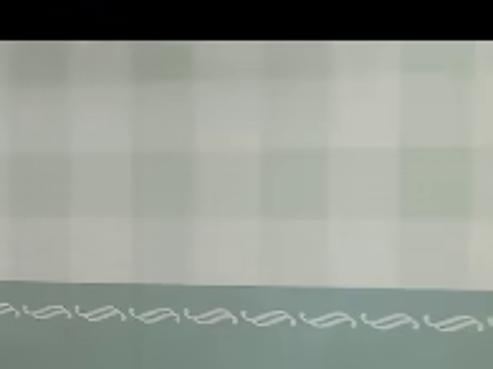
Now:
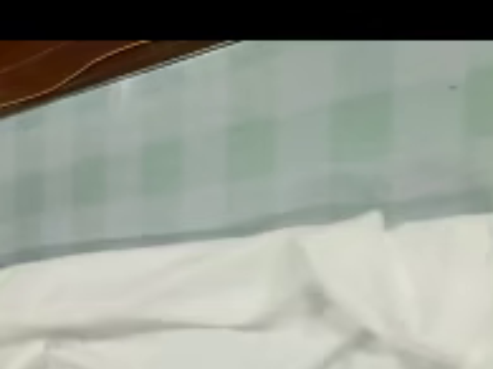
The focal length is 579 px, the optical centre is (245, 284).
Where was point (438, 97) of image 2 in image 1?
out of view
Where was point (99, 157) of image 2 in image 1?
out of view
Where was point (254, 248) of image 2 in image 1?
out of view
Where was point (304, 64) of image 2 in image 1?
out of view
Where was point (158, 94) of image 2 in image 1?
out of view
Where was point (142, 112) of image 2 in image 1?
out of view
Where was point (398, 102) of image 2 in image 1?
out of view
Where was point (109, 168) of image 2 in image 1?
out of view
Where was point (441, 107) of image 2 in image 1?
out of view
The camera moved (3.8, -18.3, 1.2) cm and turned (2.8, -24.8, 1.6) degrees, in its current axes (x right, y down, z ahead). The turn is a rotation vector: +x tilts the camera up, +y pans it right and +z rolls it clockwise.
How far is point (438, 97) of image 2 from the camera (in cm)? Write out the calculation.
Same point in image 1: out of view, so can't triangulate
Depth by eye ≈ 32.3 cm
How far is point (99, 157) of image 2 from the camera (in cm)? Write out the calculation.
Same point in image 1: out of view, so can't triangulate
Depth by eye ≈ 47.2 cm
